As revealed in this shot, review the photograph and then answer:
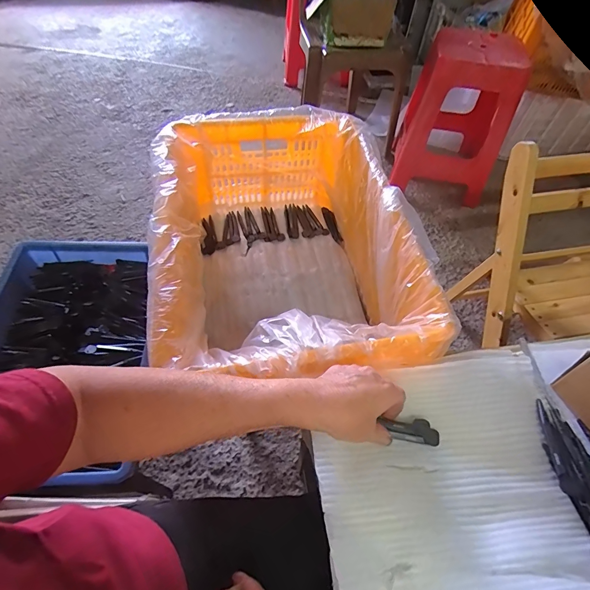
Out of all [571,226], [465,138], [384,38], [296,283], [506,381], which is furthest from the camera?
[465,138]

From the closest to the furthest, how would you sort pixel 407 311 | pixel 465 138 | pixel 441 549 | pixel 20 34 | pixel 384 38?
pixel 441 549 → pixel 407 311 → pixel 384 38 → pixel 465 138 → pixel 20 34

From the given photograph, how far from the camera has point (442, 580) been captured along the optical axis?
292 millimetres

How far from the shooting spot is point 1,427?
0.692ft

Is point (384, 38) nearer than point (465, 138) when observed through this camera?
Yes

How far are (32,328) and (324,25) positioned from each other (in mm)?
1180

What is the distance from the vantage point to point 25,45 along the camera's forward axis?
1713 millimetres

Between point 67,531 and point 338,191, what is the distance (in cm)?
60.7

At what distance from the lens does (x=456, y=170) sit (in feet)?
4.097

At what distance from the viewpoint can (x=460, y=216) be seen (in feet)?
4.333

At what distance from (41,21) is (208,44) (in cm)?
77.9

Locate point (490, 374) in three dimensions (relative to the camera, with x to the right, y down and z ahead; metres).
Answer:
(0.220, 0.089, 0.404)

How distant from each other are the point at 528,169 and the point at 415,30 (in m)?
1.310

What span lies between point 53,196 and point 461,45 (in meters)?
1.401

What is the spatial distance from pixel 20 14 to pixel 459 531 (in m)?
2.415

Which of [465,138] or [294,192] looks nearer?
[294,192]

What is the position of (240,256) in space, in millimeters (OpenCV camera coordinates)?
(-107, -75, 705)

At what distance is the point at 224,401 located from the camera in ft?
0.957

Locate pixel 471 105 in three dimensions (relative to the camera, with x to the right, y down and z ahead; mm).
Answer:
(646, -694, 1318)

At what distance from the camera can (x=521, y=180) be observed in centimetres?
69.4

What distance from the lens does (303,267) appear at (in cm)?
69.1

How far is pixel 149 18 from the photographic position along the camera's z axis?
6.224ft

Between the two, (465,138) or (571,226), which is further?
(465,138)
